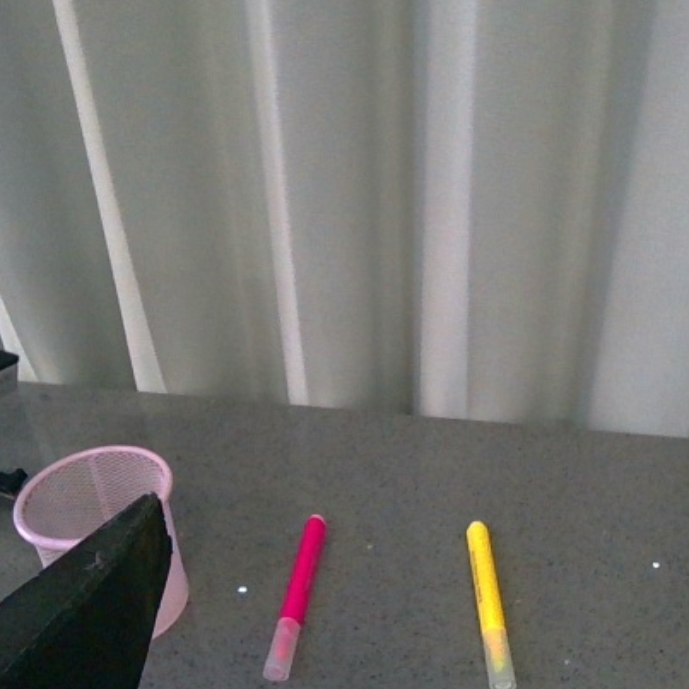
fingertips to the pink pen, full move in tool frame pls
0.065 meters to the left / 0.294 meters down / 0.232 meters forward

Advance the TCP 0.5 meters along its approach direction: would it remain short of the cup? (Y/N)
N

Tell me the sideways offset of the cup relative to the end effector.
0.200 meters to the left

